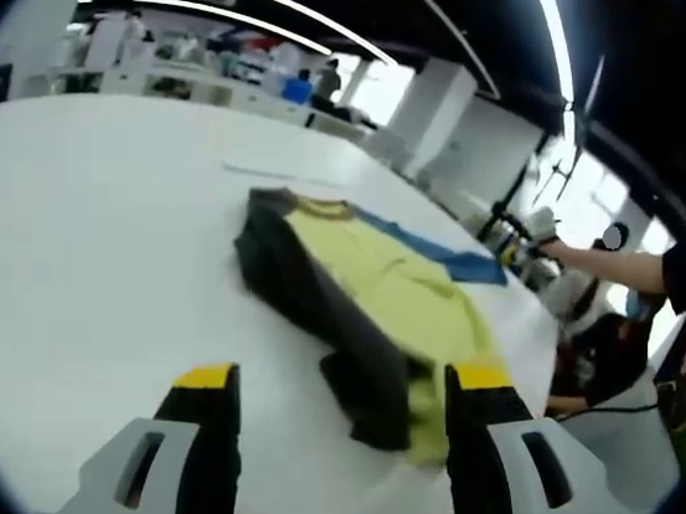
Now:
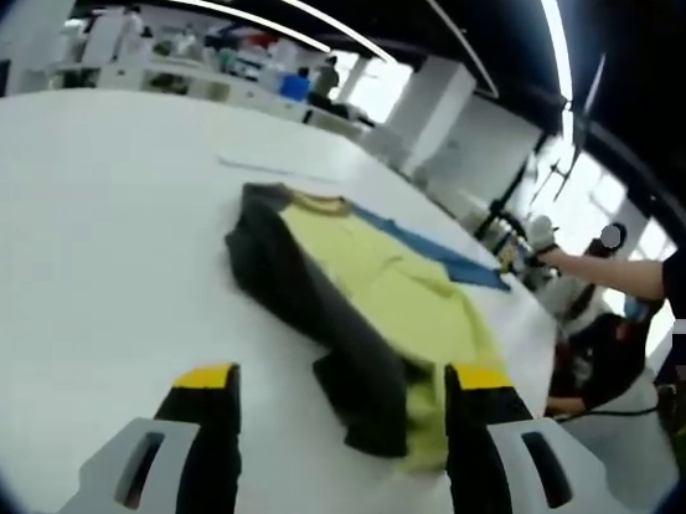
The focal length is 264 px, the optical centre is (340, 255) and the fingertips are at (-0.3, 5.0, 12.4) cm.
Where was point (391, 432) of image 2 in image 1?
[394, 428]
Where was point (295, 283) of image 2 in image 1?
[303, 287]
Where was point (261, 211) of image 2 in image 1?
[267, 216]
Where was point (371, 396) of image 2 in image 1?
[377, 395]
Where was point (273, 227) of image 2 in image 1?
[280, 231]
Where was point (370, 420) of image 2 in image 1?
[375, 416]
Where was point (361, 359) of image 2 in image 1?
[366, 359]
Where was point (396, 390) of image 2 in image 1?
[398, 387]
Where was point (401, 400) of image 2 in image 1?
[403, 396]
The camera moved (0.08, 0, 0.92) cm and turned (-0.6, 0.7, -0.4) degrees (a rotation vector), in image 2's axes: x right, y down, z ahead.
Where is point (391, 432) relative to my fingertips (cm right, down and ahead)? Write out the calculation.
In image 1: (394, 428)
Lens distortion: too large to triangulate
Depth by eye ~ 13.5 cm
Right of the camera ~ 3.2 cm
Down from the camera ~ 11.1 cm
Offset = (right, down, depth) - fingertips = (3.2, 11.1, 13.5) - (-0.3, 5.0, 12.4) = (3.5, 6.1, 1.1) cm
Between the fingers? no
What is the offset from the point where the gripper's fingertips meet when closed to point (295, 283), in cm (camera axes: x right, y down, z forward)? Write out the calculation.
In image 1: (303, 287)
Lens distortion: small
With the camera's turn undone = (303, 287) rotated by (0.6, -0.7, 0.4) degrees = (300, 284)
Shift in x = 300 - 295 = 5 px, too small to triangulate
Depth by eye ~ 19.2 cm
Right of the camera = (x - centre x) * depth / focal length = (295 - 340) * 19.2 / 264 = -3.3 cm
Down from the camera = (y - centre y) * depth / focal length = (283 - 255) * 19.2 / 264 = 2.0 cm
Offset = (right, down, depth) - fingertips = (-3.3, 2.0, 19.2) - (-0.3, 5.0, 12.4) = (-3.0, -3.0, 6.8) cm
Between the fingers? no
